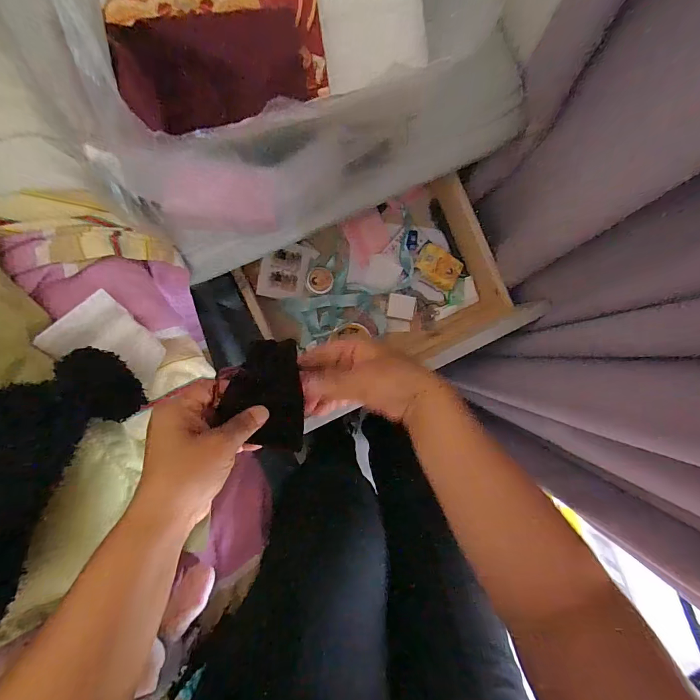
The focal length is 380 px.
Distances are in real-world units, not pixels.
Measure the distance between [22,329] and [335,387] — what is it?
25.3 cm

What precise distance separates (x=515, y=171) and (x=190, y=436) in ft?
1.499

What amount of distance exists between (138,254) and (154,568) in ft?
0.857

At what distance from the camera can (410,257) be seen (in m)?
0.560

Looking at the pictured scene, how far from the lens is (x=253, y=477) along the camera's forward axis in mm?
392

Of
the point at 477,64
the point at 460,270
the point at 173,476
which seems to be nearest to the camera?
the point at 173,476

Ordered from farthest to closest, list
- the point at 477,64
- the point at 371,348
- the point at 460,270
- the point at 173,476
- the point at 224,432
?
the point at 460,270 > the point at 477,64 > the point at 371,348 > the point at 224,432 > the point at 173,476

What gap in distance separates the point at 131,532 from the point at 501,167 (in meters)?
0.527

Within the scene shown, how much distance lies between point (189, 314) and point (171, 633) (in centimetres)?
30.2

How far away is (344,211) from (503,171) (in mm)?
210

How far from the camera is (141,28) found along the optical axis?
0.852 feet

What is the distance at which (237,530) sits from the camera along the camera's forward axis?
0.372m

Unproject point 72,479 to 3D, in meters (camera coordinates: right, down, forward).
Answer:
(-0.212, 0.099, 0.289)

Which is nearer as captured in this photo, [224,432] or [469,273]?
[224,432]

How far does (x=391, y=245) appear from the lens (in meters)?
0.565

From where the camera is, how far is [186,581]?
0.342 m

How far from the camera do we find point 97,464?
11.96 inches

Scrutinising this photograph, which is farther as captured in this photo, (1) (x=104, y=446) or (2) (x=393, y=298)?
(2) (x=393, y=298)

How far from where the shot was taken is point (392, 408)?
36.2cm

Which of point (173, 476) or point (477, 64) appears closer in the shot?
point (173, 476)

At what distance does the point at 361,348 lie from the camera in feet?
1.167

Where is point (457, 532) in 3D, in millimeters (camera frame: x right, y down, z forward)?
(94, 159, 330)

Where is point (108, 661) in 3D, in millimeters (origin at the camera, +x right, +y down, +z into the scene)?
(-150, 194, 235)
